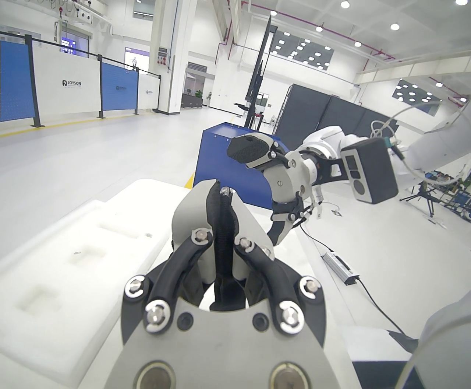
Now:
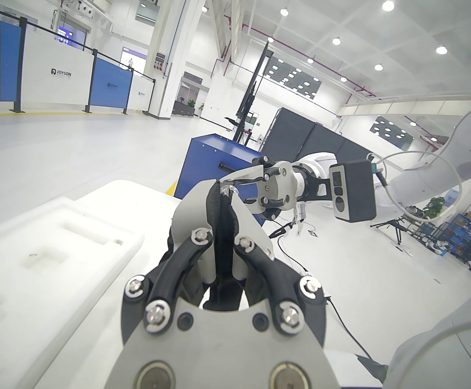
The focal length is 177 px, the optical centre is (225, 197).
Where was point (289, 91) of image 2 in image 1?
[299, 65]
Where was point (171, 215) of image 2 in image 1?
hidden
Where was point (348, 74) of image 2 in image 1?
[362, 38]
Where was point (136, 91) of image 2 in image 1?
[144, 90]
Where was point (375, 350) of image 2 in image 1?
[408, 325]
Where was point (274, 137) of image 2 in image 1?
[287, 117]
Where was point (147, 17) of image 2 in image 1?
[144, 12]
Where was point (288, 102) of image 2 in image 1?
[300, 77]
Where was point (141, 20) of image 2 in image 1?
[139, 16]
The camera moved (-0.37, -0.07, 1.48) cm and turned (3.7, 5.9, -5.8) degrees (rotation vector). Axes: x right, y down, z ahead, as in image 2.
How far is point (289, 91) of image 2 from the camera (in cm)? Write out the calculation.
Match in image 1: (299, 65)
Lens distortion: too large to triangulate
Depth ≈ 644.0 cm
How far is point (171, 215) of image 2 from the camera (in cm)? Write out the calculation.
Match in image 1: hidden, so can't triangulate
Depth ≈ 54.8 cm
